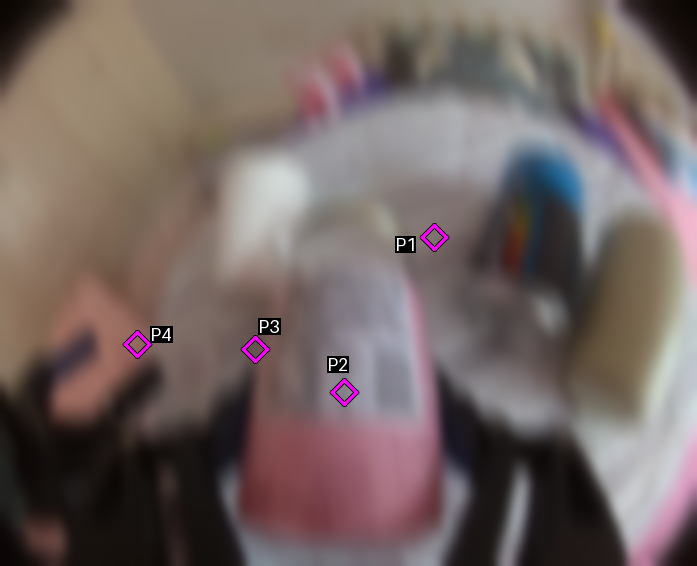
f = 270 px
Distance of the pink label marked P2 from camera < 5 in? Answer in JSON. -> {"result": true}
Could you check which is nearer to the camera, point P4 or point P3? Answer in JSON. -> {"result": "point P3"}
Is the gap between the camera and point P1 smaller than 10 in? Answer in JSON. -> {"result": true}
